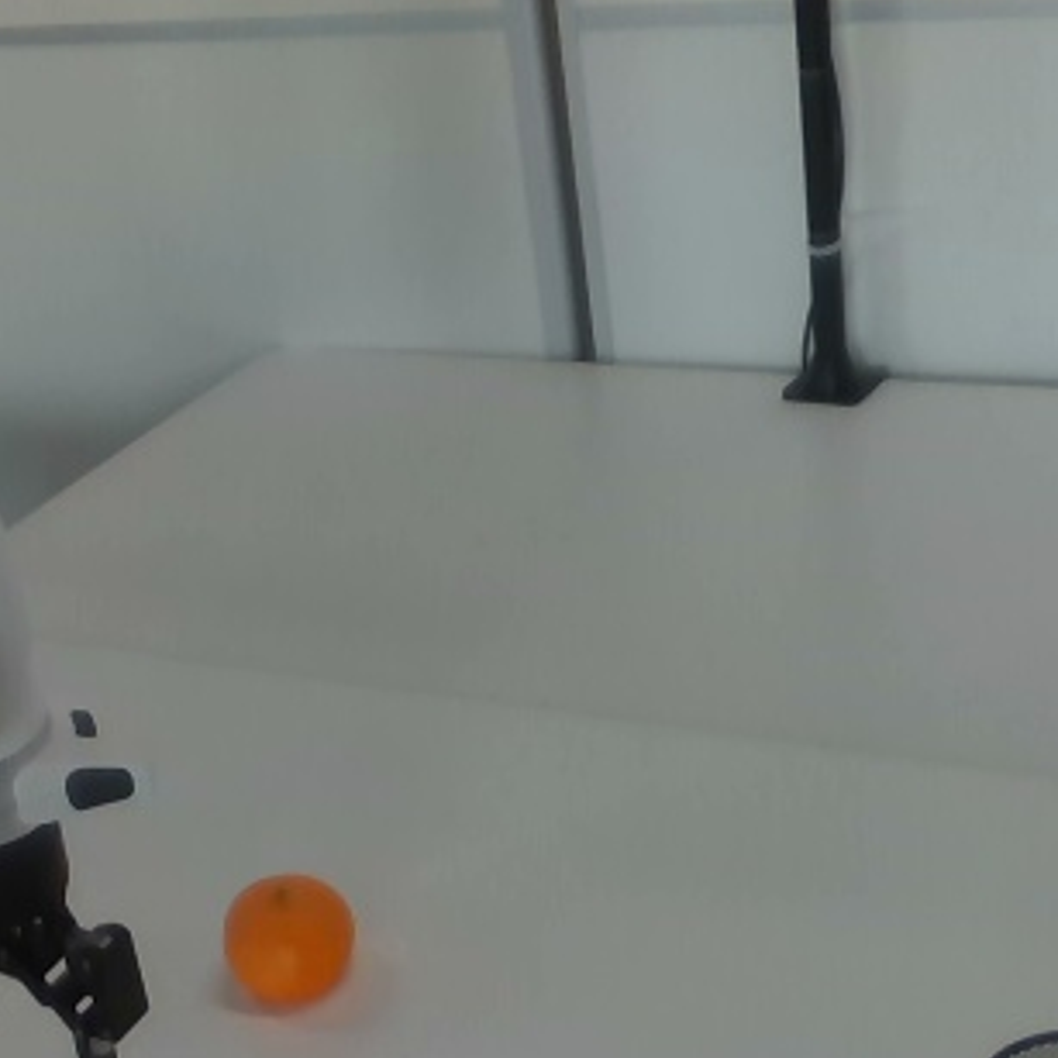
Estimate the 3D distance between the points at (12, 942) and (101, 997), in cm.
5.4
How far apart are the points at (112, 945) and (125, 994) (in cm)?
3.9
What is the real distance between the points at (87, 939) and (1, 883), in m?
0.055
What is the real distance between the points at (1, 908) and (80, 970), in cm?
5.2
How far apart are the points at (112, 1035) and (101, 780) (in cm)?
14.4
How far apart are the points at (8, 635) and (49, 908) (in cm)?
15.9
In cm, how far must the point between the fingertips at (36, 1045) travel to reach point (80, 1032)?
6.5
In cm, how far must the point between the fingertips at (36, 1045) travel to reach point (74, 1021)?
6.7
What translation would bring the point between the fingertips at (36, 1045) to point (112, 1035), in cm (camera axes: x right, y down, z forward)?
5.4, -1.2, -6.4
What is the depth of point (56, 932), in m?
1.048
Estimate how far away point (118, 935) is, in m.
1.046
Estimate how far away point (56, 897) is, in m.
1.042
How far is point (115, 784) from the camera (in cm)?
100.2
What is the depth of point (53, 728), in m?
0.997
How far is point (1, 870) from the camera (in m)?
1.006
